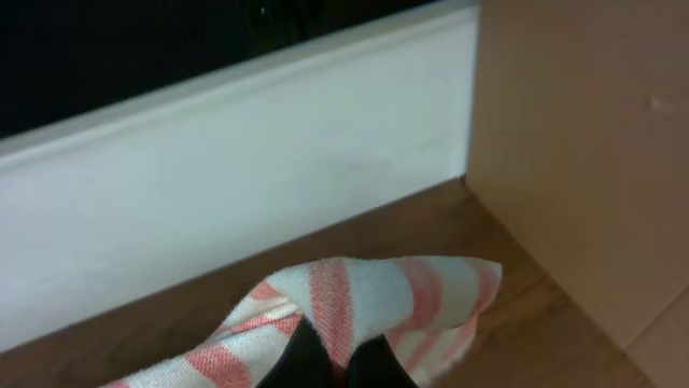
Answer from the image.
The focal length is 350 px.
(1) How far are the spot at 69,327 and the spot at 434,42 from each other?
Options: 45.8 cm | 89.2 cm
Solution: 89.2 cm
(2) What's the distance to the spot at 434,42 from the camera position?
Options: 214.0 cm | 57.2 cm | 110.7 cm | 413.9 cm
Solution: 57.2 cm
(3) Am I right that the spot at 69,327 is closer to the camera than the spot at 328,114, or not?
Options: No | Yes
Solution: No
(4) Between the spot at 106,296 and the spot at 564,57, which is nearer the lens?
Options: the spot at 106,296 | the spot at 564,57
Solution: the spot at 564,57
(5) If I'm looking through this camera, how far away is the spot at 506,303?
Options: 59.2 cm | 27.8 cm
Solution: 59.2 cm
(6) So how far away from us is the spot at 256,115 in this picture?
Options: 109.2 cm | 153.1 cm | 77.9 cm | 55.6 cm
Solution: 55.6 cm
